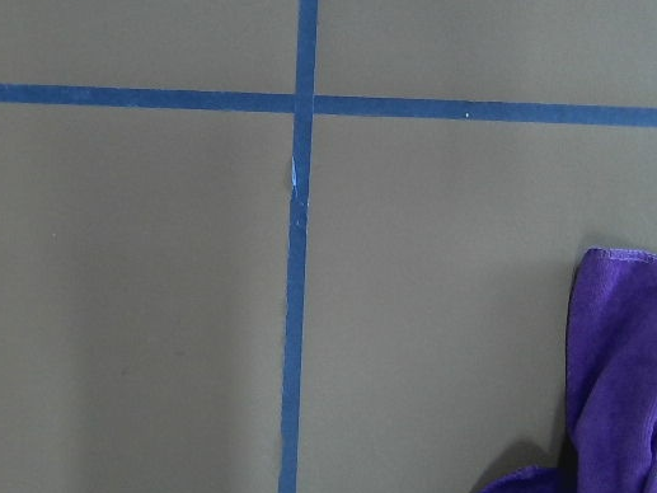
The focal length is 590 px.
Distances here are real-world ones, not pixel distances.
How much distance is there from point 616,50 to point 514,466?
0.233m

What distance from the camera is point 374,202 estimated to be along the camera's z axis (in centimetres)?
31.8

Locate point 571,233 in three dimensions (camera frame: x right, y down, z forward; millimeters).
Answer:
(132, -7, 322)

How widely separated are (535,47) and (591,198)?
0.284 ft

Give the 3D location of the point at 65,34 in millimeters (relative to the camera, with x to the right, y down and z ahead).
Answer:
(-141, -113, 310)

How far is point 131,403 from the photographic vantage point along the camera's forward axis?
1.060 ft

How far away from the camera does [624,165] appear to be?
0.320 meters

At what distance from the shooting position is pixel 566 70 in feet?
1.036

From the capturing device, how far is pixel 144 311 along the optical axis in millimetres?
320

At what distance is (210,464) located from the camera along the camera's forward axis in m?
0.326

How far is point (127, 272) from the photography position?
0.318 meters

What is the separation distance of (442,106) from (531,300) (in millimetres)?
116

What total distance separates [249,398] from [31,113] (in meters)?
0.195

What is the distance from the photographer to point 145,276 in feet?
1.046

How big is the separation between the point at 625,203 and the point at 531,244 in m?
0.055

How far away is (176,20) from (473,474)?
29.6cm

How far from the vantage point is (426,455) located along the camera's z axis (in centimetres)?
32.8

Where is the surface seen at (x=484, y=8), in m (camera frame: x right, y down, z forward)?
(0.083, -0.127, 0.313)
